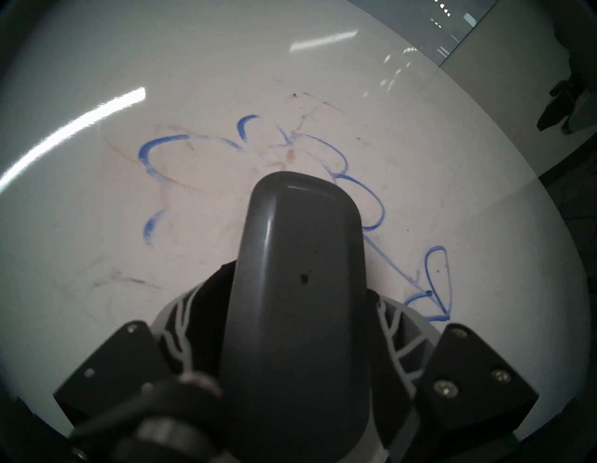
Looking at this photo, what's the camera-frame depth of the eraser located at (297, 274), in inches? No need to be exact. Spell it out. Four inches
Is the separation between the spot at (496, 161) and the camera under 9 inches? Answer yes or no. No
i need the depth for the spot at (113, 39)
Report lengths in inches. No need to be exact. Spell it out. Six inches
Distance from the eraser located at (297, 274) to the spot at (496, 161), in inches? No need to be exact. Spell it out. Nineteen inches
